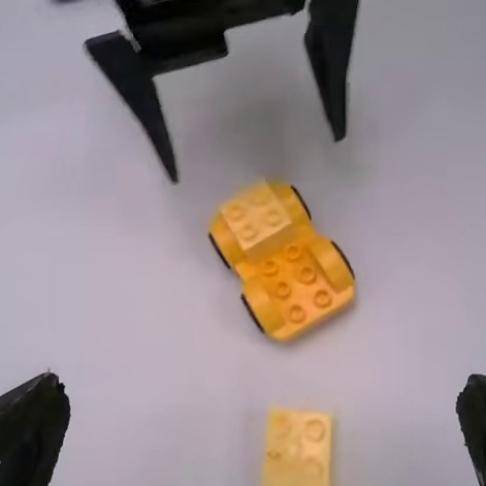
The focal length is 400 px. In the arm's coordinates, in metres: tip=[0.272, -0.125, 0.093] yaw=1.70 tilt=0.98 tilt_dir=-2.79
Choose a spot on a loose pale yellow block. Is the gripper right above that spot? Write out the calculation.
Loose pale yellow block: at (297, 454)
Where the gripper would land: (343, 433)
Error right in the picture ≈ -0.021 m
Error up in the picture ≈ -0.010 m
Picture right, in the arm's axes = (cos(yaw), sin(yaw)) = (cos(1.70), sin(1.70)) = (-0.129, 0.992)
Picture up, in the arm's axes = (-sin(yaw), cos(yaw)) = (-0.992, -0.129)
Move = error right × picture right + error up × picture up = -0.021 × (-0.129, 0.992) + (-0.010) × (-0.992, -0.129) = (0.013, -0.020) m
Target = tip + move = (0.272, -0.125) + (0.013, -0.020) = (0.285, -0.145) m
Length of the move = √(0.013² + (-0.020)²) = 0.024 m
Lined up (within 0.02 m)? 0.024 ≥ 0.02, so no
